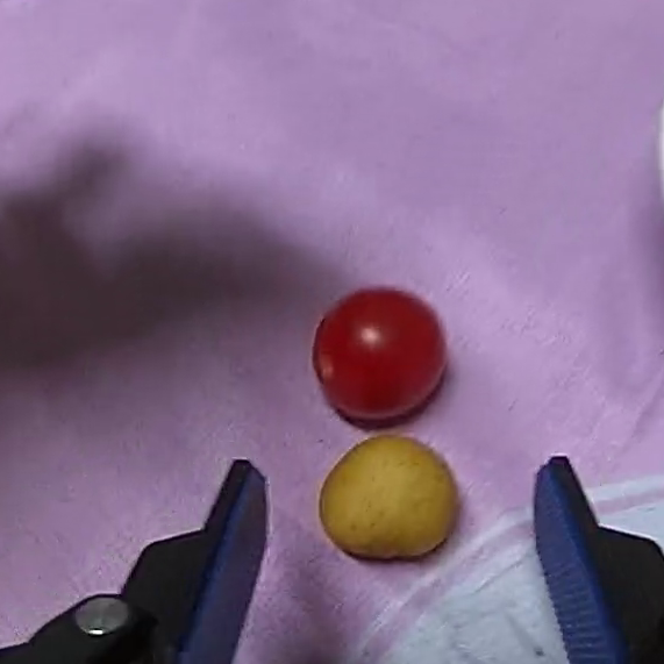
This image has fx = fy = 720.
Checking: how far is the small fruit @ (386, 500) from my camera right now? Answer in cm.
Estimated at 13.0 cm.

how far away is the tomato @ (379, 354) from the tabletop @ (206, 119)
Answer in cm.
About 13.7 cm apart.

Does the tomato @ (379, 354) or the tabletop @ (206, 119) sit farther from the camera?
The tabletop, by depth.

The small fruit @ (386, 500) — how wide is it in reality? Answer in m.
0.027 m, roughly.

